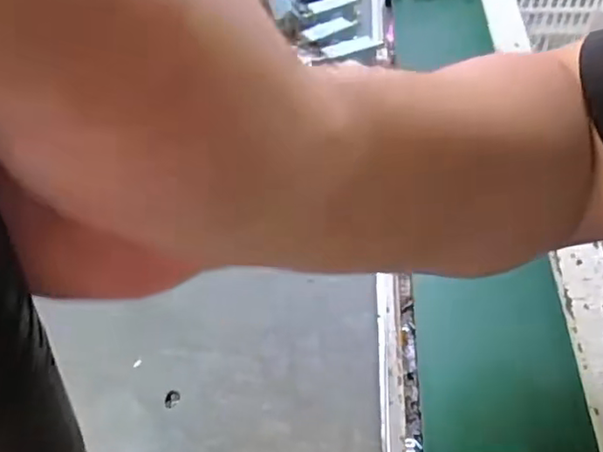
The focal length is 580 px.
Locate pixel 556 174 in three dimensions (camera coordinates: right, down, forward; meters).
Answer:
(0.098, -0.019, 0.230)

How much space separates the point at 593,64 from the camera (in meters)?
0.25

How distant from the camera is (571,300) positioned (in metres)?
0.40

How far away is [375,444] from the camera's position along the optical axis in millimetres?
305

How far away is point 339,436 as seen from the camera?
0.31m

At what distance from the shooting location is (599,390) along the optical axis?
35.6 cm

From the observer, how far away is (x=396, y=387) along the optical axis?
359 mm

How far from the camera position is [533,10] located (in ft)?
3.51

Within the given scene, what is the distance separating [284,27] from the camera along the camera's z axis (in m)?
0.56

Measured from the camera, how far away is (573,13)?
3.513 feet
